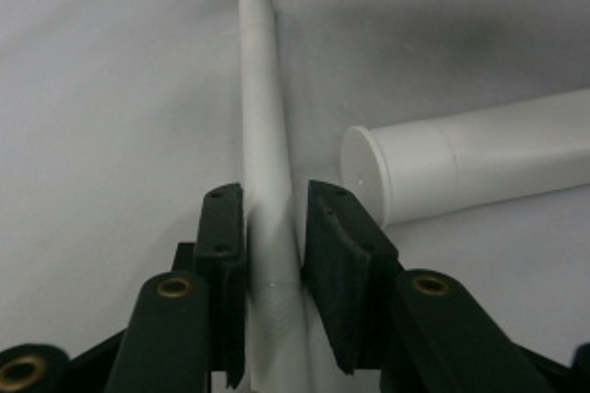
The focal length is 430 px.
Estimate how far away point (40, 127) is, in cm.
14.4
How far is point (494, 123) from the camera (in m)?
0.102
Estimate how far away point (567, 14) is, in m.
0.157
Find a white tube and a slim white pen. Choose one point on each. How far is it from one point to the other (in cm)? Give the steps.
White tube: pixel (502, 157), depth ≈ 9.8 cm
Slim white pen: pixel (263, 151), depth ≈ 10.4 cm
Difference in the image plane ≈ 5.5 cm
Depth difference = 10.4 - 9.8 = 0.6 cm
Total distance = √(difference in the image plane² + depth difference²) = √(5.5² + 0.6²) = 5.5 cm
